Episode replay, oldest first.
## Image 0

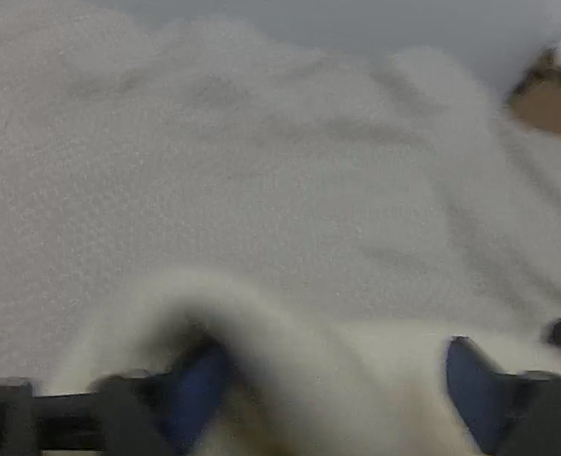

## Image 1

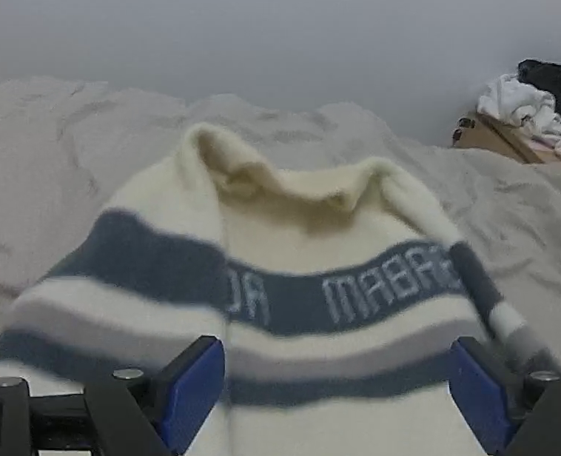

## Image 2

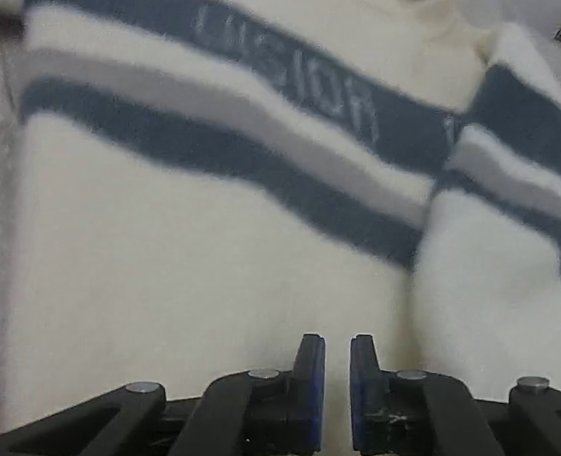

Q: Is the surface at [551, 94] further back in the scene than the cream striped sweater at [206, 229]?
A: yes
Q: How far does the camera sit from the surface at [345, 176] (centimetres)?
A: 27.6
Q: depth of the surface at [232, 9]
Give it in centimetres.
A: 34.0
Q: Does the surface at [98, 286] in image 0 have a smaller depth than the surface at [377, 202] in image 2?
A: yes
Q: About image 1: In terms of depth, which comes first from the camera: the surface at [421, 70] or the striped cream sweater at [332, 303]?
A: striped cream sweater at [332, 303]
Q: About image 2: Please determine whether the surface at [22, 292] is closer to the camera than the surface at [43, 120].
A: yes
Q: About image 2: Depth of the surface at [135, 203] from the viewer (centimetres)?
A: 18.9
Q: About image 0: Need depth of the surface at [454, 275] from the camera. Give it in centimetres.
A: 28.6
